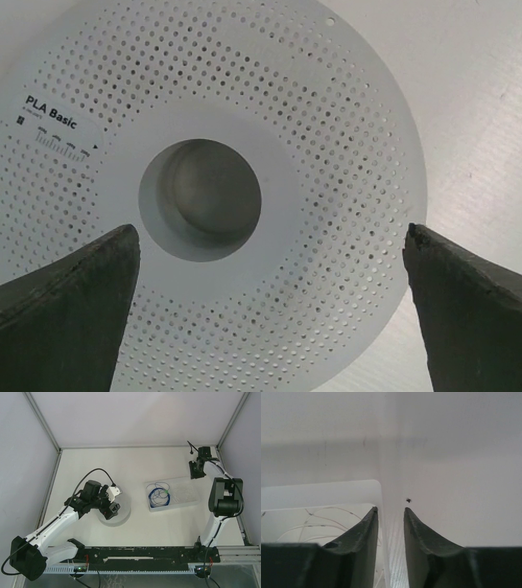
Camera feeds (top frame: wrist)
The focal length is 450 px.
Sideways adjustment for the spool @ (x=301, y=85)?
13 millimetres right, approximately.
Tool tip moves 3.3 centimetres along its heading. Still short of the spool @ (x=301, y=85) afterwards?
yep
